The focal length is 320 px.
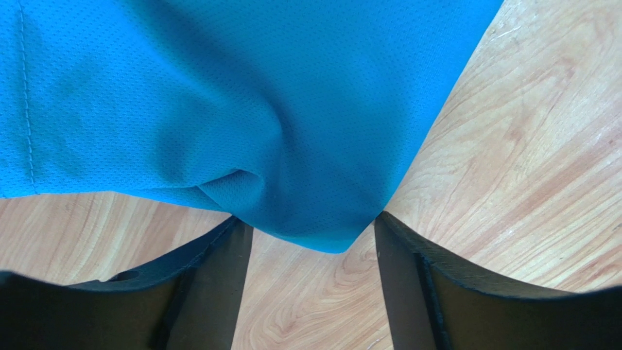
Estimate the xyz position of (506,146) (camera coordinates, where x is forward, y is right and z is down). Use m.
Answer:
(0.131, 0.080, -0.013)

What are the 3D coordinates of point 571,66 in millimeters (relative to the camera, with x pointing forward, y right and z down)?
(115, 94, -41)

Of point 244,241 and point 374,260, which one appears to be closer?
point 244,241

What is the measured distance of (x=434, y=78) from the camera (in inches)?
4.33

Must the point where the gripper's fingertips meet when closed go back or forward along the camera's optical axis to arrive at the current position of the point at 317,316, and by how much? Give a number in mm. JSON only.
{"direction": "forward", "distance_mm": 42}

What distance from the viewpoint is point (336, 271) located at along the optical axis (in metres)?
0.171

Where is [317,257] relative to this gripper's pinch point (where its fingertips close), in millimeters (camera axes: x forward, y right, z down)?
(17, 2, 23)

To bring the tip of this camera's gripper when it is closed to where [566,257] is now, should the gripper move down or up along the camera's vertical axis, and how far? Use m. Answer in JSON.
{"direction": "down", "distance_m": 0.022}

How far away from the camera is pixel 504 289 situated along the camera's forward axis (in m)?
0.060

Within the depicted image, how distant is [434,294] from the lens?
0.238 feet

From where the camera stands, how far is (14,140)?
0.371ft

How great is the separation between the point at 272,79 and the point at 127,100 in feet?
0.174

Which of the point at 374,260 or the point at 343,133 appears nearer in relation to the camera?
the point at 343,133

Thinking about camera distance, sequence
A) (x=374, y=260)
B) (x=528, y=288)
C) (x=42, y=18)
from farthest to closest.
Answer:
(x=374, y=260) > (x=42, y=18) > (x=528, y=288)

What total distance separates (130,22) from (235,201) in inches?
2.83

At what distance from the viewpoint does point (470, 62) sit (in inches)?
4.53

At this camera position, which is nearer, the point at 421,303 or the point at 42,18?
the point at 421,303

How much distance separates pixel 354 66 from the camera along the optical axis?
110 mm

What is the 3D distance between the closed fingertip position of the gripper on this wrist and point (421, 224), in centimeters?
5.3

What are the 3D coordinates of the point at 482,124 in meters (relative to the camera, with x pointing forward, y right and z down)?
(0.127, 0.068, -0.022)

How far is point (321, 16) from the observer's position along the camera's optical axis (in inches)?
4.13

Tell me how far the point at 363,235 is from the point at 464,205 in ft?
0.163

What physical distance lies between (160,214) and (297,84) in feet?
0.315

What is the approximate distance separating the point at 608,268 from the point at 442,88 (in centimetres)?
14.5

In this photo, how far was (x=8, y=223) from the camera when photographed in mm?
160

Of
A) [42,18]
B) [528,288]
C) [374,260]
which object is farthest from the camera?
[374,260]
